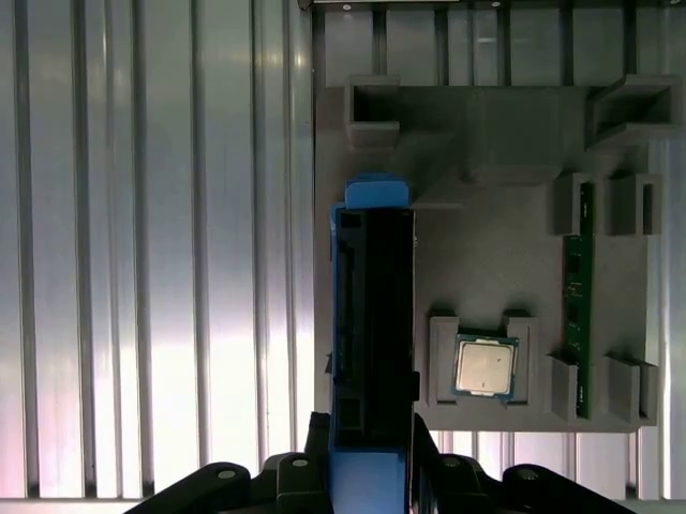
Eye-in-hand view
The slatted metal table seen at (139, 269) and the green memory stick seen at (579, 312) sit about 28 centimeters from each other.
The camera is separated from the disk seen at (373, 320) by 12 centimeters.
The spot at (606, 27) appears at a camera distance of 27 centimeters.
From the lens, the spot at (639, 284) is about 26 centimeters away.
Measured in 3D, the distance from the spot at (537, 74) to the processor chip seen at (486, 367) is 19 centimeters.
